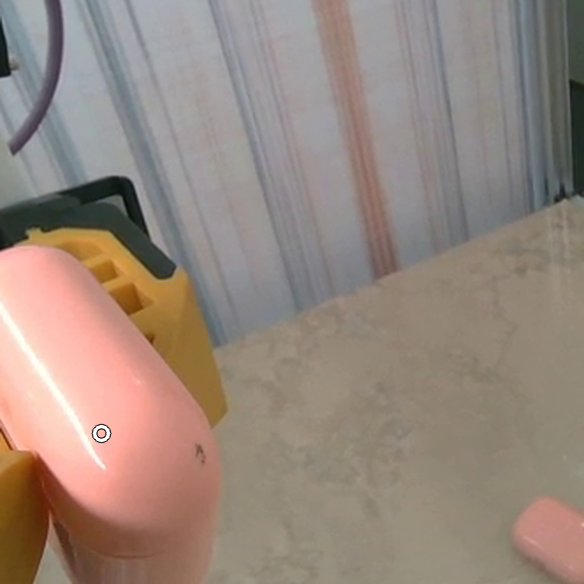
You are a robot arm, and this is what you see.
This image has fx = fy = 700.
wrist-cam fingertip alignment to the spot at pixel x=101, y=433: 34 millimetres left and 9 millimetres up
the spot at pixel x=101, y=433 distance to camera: 89 millimetres
